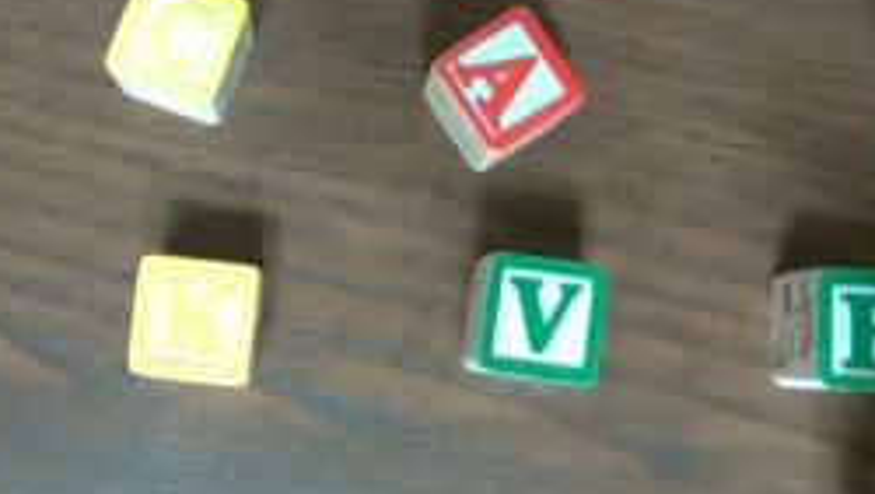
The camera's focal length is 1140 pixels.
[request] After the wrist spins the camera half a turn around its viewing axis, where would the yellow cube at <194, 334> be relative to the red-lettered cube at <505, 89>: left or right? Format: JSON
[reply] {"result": "right"}
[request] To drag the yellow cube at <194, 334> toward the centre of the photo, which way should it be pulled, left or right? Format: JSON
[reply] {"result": "right"}
